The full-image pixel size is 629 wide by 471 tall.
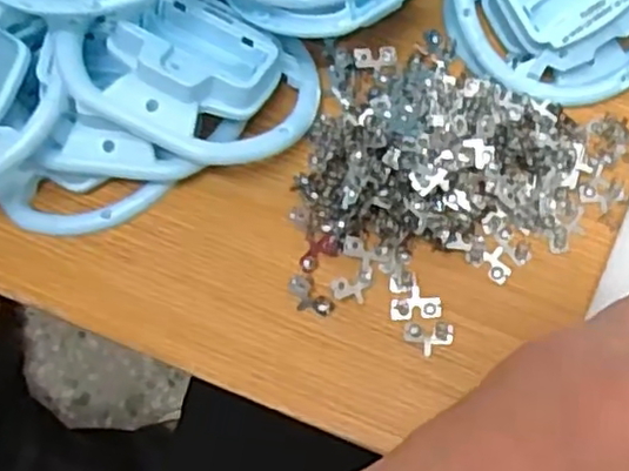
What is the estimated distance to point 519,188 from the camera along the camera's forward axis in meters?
0.330

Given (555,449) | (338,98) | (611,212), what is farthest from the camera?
(338,98)

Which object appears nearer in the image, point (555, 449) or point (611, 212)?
point (555, 449)

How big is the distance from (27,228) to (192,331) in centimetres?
8.8

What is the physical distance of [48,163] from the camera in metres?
0.358

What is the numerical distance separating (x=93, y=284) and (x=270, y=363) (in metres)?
0.087

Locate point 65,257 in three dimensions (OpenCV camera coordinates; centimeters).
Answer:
(-10.5, 1.1, 37.2)

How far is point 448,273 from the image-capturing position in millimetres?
331

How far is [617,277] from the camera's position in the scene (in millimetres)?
305

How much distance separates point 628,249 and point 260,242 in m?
0.161

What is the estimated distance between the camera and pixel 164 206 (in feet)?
1.220

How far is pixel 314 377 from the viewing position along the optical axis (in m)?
0.329

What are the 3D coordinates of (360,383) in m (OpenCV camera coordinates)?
(0.020, 0.062, 0.324)

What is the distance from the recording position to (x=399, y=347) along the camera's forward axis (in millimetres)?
323

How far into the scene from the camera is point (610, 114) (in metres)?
0.343

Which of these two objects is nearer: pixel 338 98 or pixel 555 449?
pixel 555 449

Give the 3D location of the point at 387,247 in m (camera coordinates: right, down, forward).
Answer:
(0.033, 0.005, 0.337)

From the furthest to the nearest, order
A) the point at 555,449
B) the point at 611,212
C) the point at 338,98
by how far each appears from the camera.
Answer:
the point at 338,98 > the point at 611,212 > the point at 555,449

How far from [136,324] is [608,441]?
0.224m

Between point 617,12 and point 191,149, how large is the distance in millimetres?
192

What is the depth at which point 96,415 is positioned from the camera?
1176 millimetres

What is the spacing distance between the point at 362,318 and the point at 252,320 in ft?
0.157
